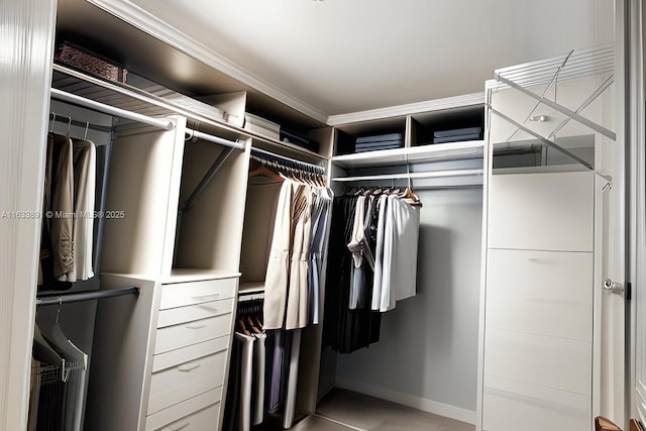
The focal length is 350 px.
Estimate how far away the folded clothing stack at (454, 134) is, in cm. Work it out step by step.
Endpoints: (433, 137), (481, 133)
Real size ≈ 32.3 cm
Size in the image = √((481 - 433)² + (137 - 133)²) = 48 px
Distance from the camera = focal length × real size / size in the image = 350 × 32.3 / 48 = 235.5 cm
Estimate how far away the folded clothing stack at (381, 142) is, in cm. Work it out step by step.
Endpoints: (354, 145), (402, 140)
Real size ≈ 36.0 cm
Size in the image = √((402 - 354)² + (145 - 140)²) = 48 px
Distance from the camera = focal length × real size / size in the image = 350 × 36.0 / 48 = 262.5 cm
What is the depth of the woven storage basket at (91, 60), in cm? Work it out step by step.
Endpoints: (56, 49), (127, 79)
Real size ≈ 32.8 cm
Size in the image = √((127 - 56)² + (79 - 49)²) = 77 px
Distance from the camera = focal length × real size / size in the image = 350 × 32.8 / 77 = 149.1 cm
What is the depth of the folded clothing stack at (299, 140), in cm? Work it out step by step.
Endpoints: (279, 133), (319, 146)
Real size ≈ 30.6 cm
Size in the image = √((319 - 279)² + (146 - 133)²) = 42 px
Distance from the camera = focal length × real size / size in the image = 350 × 30.6 / 42 = 255.0 cm
